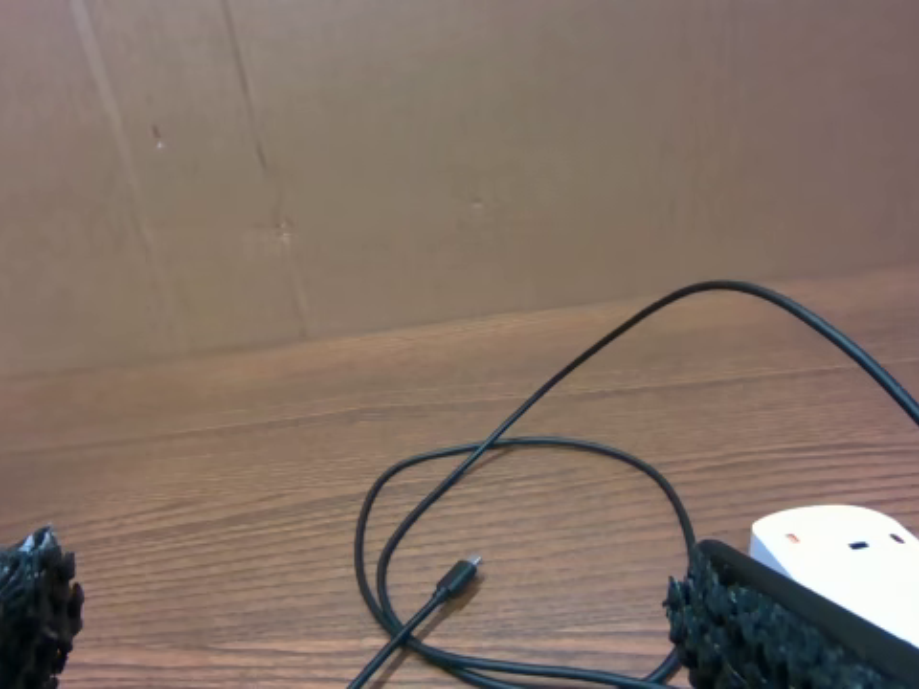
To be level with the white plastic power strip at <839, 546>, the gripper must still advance 14.2 cm.
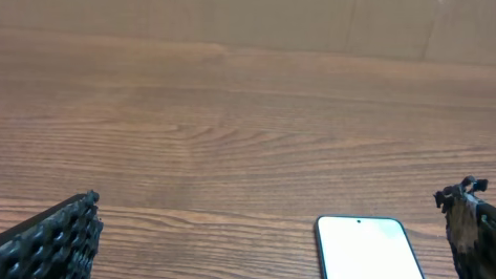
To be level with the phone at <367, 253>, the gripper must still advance 11.4 cm.
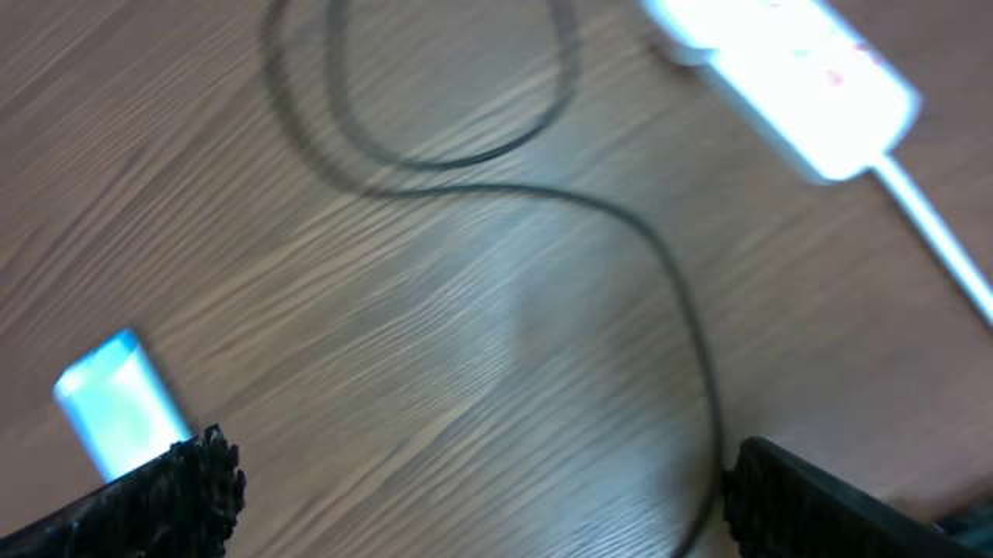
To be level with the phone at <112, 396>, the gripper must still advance 22.5 cm.
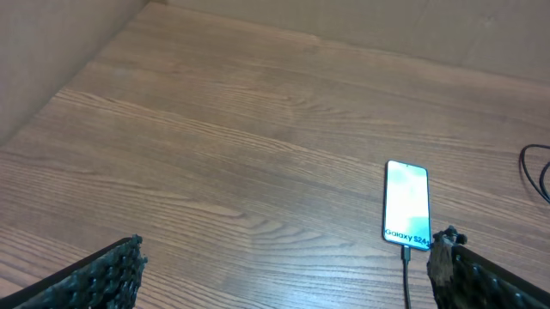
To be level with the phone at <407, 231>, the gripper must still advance 28.3 cm.
